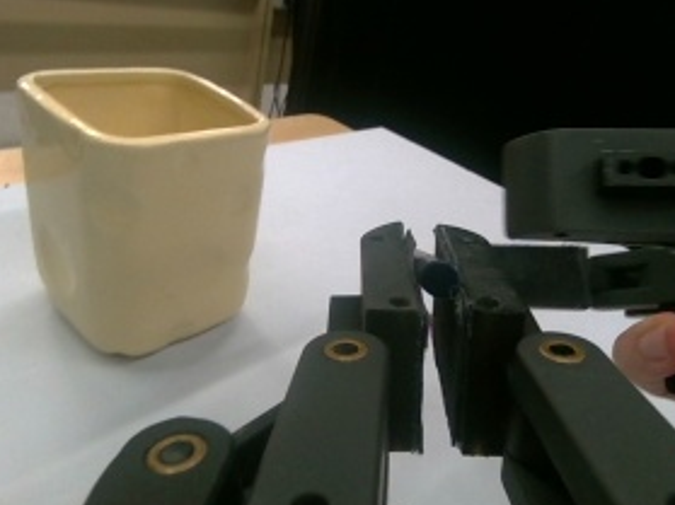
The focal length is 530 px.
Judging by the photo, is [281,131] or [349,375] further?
[281,131]

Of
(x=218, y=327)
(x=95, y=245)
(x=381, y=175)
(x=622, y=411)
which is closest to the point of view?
(x=622, y=411)

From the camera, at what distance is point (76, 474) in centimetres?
20.0

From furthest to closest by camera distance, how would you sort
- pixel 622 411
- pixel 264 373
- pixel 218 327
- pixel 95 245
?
pixel 218 327, pixel 264 373, pixel 95 245, pixel 622 411

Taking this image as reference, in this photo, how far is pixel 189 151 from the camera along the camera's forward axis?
0.679 feet

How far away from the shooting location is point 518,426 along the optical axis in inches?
3.02

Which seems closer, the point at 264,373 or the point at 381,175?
the point at 264,373

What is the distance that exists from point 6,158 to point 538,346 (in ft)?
1.544

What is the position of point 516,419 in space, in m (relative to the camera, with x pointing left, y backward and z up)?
(-0.027, -0.078, -0.025)

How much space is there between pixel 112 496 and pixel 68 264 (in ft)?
0.651

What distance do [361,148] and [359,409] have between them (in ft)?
1.654

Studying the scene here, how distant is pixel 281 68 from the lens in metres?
1.895

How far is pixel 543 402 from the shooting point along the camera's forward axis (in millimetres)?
64

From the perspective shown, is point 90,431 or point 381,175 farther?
point 381,175

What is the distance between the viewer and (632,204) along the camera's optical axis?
0.366 feet

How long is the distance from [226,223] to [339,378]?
7.13 inches

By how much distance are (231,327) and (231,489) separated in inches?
9.01

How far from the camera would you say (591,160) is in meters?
0.112

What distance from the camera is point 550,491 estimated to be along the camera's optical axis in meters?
0.071

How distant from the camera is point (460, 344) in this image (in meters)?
0.082

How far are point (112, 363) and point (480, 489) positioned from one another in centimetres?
17.7

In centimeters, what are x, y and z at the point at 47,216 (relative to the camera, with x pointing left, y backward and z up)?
(12.4, -23.2, 1.5)

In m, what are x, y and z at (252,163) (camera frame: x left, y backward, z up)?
(0.037, -0.235, 0.039)
